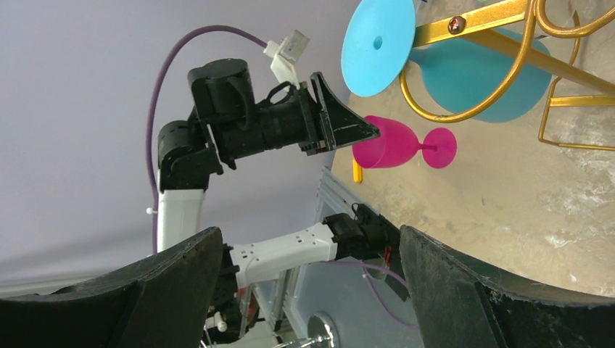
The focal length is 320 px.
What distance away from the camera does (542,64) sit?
22.0cm

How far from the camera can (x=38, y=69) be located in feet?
1.83

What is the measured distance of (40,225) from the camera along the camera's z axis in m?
0.66

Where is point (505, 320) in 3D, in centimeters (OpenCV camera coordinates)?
(4.1, 3.0, 6.6)

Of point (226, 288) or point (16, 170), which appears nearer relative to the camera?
point (226, 288)

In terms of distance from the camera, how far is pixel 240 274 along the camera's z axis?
0.53m

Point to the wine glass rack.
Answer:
(471,19)

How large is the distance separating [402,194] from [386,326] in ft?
0.97

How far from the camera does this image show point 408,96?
0.20 m

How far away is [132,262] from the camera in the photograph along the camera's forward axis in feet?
2.58

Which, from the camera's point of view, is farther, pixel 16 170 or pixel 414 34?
pixel 16 170

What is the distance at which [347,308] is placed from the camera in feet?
2.70

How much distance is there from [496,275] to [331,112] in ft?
1.13

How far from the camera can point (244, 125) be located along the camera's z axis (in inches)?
15.03

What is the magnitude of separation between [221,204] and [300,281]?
41.6cm

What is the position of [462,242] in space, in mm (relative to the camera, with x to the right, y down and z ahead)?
(253, 109, 533)

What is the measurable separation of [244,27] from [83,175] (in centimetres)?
46.2

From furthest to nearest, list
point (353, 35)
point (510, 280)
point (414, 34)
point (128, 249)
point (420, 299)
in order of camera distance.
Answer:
point (128, 249) → point (353, 35) → point (414, 34) → point (420, 299) → point (510, 280)
